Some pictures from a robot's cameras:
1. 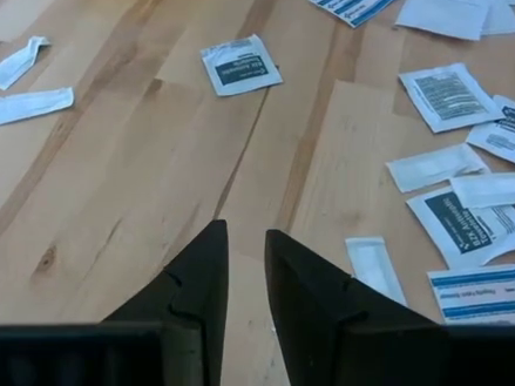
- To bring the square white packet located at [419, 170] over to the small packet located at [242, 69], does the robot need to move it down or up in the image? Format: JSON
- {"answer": "up"}
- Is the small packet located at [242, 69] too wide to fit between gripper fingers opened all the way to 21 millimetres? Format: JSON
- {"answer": true}
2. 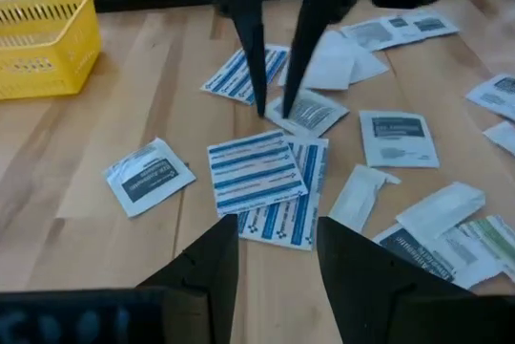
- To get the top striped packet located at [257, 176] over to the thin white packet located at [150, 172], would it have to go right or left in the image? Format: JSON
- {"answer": "left"}
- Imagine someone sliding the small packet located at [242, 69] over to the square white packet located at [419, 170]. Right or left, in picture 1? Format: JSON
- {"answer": "right"}
